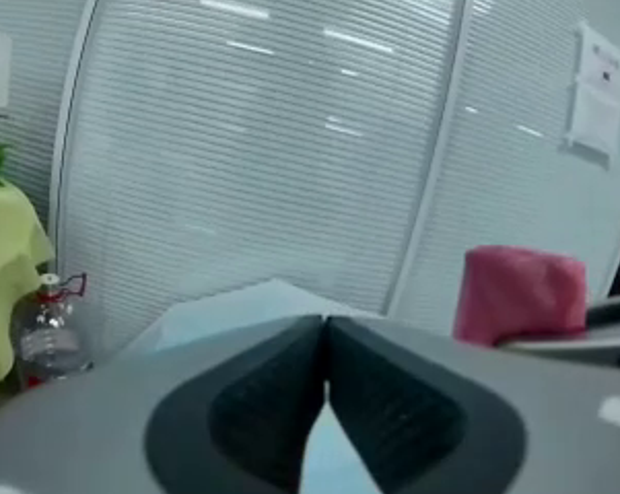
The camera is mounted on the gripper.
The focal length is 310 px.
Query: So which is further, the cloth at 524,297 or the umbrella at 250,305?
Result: the umbrella
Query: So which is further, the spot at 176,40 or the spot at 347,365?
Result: the spot at 176,40
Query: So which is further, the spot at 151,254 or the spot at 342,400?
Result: the spot at 151,254
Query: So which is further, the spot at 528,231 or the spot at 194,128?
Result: the spot at 528,231
